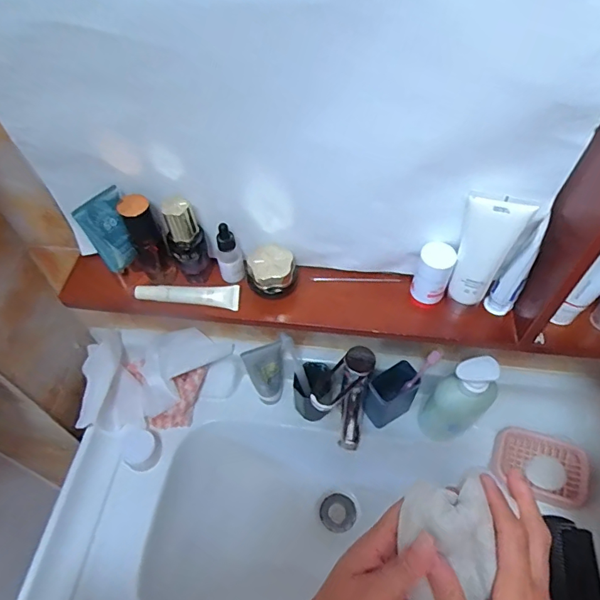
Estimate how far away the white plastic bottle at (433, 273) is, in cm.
50.9
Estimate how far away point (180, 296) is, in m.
0.532
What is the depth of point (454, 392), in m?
0.633
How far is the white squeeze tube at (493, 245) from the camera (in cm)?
46.8
